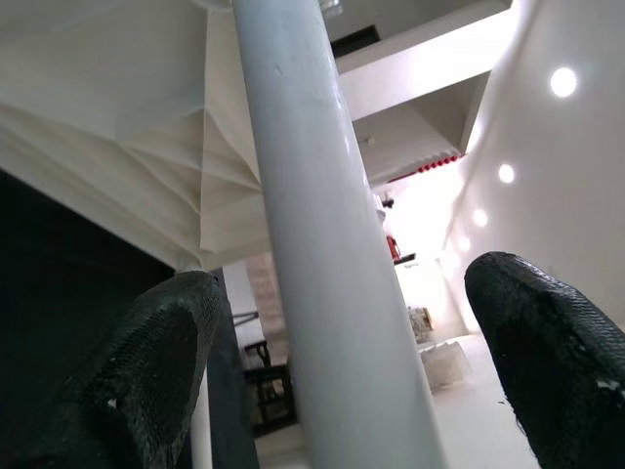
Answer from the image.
- the surface at column 149, row 308 z-depth: 7.4 centimetres
- the surface at column 216, row 295 z-depth: 10.1 centimetres
- the surface at column 512, row 400 z-depth: 8.6 centimetres
- the surface at column 531, row 267 z-depth: 8.5 centimetres
- the surface at column 84, row 403 z-depth: 5.9 centimetres
- the surface at column 579, row 365 z-depth: 6.2 centimetres
- the surface at column 96, row 365 depth value: 6.3 centimetres
- the surface at column 512, row 400 distance from the surface at column 84, row 403: 8.3 centimetres
